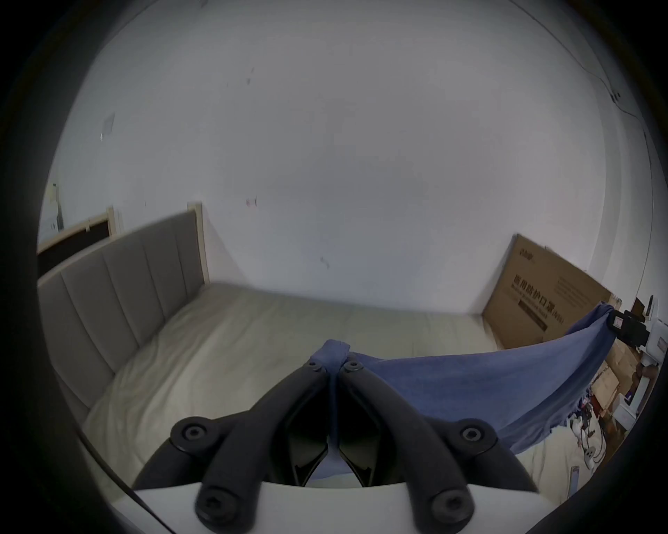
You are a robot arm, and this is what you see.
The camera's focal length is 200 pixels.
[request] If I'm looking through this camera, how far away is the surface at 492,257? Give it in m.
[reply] 0.764m
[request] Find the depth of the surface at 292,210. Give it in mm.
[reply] 746mm
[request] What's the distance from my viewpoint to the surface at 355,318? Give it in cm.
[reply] 78.3cm
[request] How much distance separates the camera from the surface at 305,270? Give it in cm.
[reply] 84.7cm
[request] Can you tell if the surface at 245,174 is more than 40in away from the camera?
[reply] nope
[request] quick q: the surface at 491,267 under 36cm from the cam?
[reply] nope
